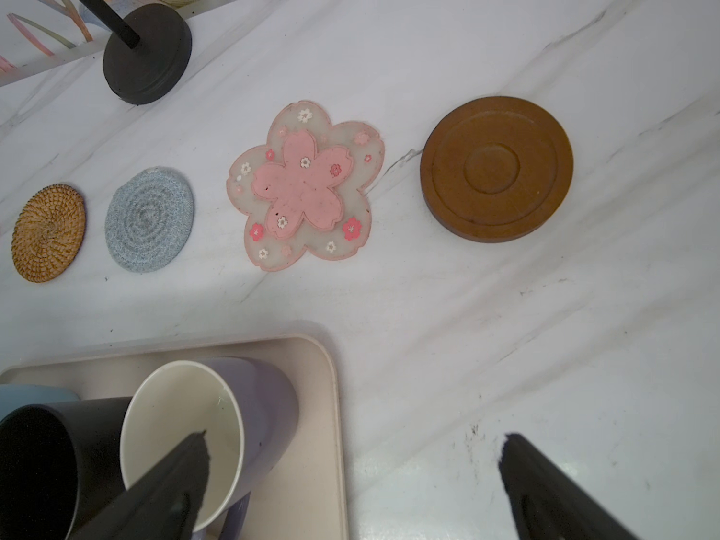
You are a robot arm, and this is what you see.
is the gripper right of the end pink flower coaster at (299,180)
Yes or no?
Yes
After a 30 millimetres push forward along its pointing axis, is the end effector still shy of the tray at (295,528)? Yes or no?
Yes
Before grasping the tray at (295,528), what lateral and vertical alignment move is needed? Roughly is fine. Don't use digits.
Left forty-one millimetres; down one hundred eighty-five millimetres
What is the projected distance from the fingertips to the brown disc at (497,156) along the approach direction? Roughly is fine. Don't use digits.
One hundred ninety-nine millimetres
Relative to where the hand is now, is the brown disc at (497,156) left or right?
Right
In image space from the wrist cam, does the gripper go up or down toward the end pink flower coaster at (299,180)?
Up
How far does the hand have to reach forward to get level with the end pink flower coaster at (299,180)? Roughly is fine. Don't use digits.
Two hundred forty millimetres
